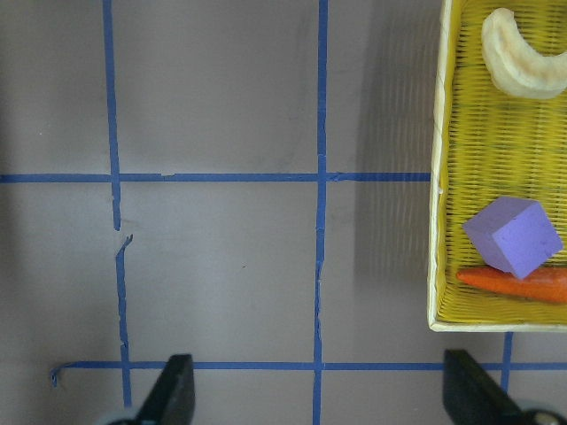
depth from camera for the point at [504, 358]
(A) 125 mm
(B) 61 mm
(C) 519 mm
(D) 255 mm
C
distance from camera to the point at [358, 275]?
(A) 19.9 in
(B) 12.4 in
A
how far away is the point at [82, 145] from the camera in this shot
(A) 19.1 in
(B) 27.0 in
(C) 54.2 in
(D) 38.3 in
A
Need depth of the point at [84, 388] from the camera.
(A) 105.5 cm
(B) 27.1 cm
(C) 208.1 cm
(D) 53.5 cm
D
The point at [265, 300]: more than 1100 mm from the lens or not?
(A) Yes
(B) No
B
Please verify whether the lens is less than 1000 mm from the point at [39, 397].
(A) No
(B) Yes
B
